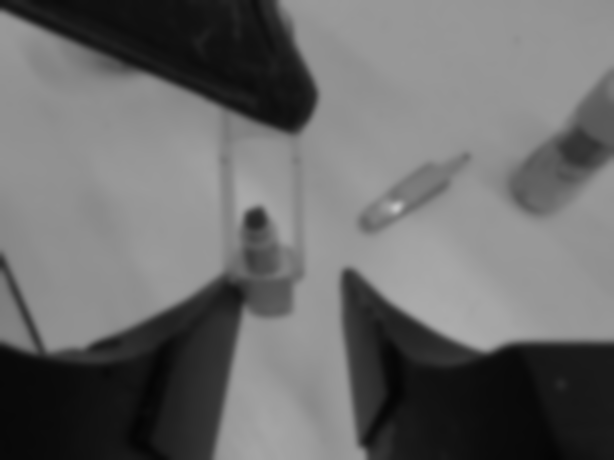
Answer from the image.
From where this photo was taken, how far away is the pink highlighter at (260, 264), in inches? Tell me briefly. Roughly 4.5 inches from the viewpoint.
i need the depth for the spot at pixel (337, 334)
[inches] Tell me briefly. 11.2 inches or so.
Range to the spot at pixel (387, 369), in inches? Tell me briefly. Approximately 2.7 inches.
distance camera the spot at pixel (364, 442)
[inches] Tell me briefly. It's 3.7 inches away.
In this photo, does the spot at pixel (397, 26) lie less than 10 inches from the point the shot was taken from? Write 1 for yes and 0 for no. 0
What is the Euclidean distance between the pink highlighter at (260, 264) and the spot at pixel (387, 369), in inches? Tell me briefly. Just about 2.2 inches.
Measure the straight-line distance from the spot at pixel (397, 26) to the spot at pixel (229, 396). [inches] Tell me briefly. 15.8 inches or so.
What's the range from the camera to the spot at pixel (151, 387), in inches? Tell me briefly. It's 2.5 inches away.
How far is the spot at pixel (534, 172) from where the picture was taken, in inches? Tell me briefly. It's 11.3 inches away.
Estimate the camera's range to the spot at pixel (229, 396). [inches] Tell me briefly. About 10.6 inches from the camera.
